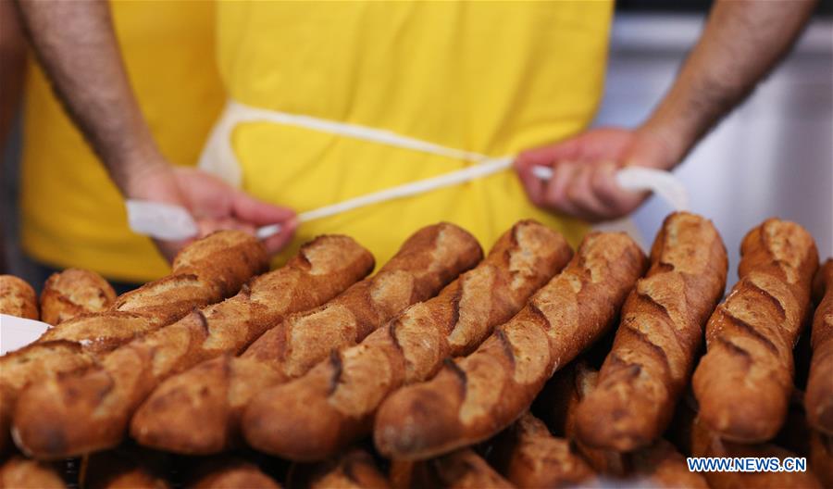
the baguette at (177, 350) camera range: 98.3 centimeters.
